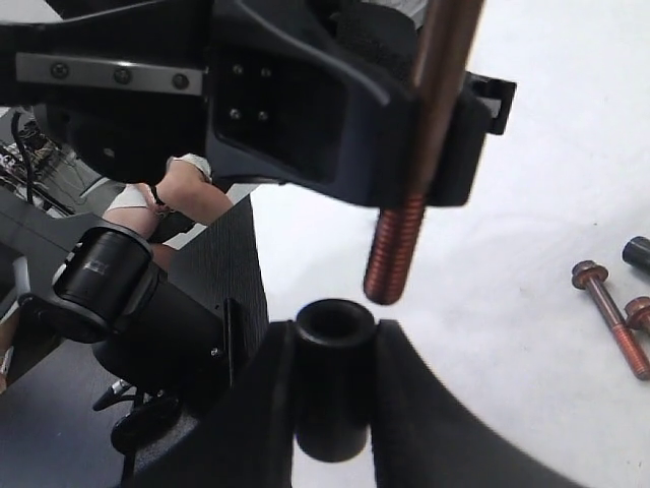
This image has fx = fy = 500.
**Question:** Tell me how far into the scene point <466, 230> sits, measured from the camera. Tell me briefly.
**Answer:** 399 millimetres from the camera.

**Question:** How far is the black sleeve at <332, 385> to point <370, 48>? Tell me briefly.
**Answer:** It comes to 77 millimetres.

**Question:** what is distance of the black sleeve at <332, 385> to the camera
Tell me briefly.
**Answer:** The black sleeve at <332, 385> sits about 107 millimetres away.

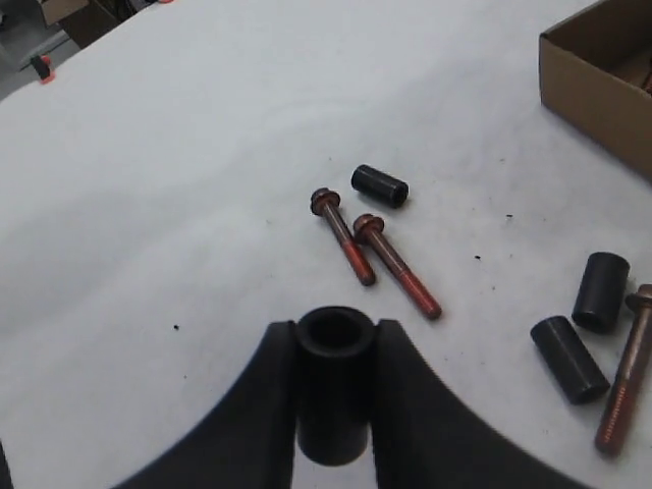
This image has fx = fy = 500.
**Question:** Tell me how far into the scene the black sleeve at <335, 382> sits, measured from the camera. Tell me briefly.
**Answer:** 104 millimetres from the camera.

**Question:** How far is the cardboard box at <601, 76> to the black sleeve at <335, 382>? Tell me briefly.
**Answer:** It comes to 237 millimetres.

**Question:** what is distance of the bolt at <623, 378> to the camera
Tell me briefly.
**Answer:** The bolt at <623, 378> sits about 209 millimetres away.

